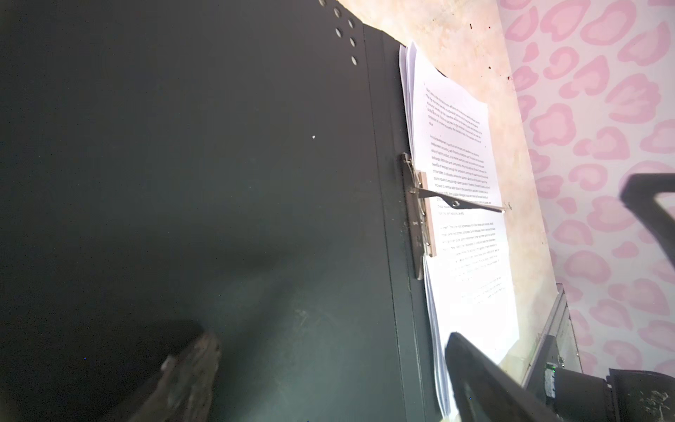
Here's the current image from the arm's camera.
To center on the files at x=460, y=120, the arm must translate right.
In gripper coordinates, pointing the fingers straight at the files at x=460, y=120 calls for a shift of 16.7 cm right and 4.9 cm up.
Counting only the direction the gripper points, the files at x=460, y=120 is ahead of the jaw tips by 24.4 cm.
